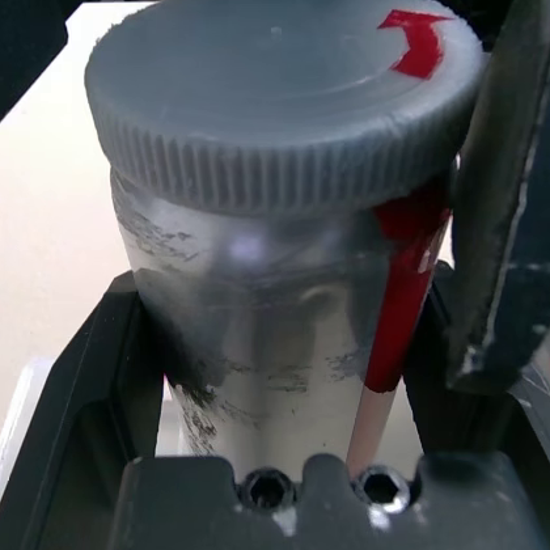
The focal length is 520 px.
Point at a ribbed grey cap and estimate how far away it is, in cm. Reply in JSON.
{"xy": [290, 96], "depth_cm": 6.8}
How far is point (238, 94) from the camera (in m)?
0.07
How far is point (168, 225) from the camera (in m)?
0.08
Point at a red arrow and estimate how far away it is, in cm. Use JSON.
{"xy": [418, 63], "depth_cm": 7.1}
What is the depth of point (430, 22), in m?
0.08
